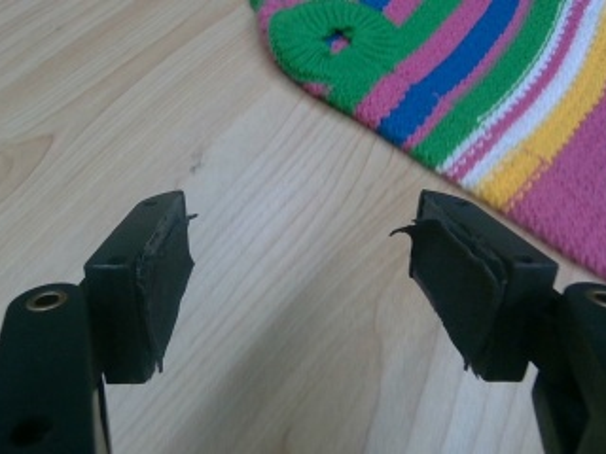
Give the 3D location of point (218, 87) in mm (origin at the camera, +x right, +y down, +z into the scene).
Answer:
(-42, -68, 199)

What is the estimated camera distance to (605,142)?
0.195m

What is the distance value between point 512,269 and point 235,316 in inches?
3.95

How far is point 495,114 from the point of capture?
197 millimetres

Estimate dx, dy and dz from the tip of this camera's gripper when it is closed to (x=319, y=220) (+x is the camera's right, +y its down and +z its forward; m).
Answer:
(0.005, -0.005, 0.058)

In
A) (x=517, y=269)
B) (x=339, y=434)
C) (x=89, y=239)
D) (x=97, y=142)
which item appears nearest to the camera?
(x=517, y=269)

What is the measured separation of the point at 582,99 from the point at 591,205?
0.197ft

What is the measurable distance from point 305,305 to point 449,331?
68 mm

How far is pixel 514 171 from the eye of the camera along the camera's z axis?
183 mm

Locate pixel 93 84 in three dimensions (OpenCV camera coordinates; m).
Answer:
(-0.103, -0.070, 0.194)

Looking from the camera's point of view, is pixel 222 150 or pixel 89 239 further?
pixel 222 150

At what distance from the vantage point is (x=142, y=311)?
0.242ft

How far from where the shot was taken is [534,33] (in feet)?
0.737

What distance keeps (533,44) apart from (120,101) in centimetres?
21.1

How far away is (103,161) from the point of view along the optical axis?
175mm

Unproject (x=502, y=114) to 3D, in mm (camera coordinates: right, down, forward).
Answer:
(92, -52, 198)

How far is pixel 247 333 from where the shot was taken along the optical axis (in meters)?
0.148

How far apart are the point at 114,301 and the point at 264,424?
0.085 metres

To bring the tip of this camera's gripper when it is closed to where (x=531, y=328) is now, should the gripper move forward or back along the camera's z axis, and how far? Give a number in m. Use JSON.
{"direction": "back", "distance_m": 0.032}

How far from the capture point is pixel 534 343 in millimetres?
79

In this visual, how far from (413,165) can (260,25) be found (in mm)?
109

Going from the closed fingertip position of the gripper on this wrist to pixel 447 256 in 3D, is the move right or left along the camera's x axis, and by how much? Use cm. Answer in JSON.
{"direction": "right", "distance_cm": 3.1}

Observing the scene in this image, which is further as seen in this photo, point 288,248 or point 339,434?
point 288,248

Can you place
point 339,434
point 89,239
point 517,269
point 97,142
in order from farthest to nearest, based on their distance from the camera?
point 97,142, point 89,239, point 339,434, point 517,269

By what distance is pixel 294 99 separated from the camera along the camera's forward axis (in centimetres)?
19.9

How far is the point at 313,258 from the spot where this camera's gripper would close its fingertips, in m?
0.052
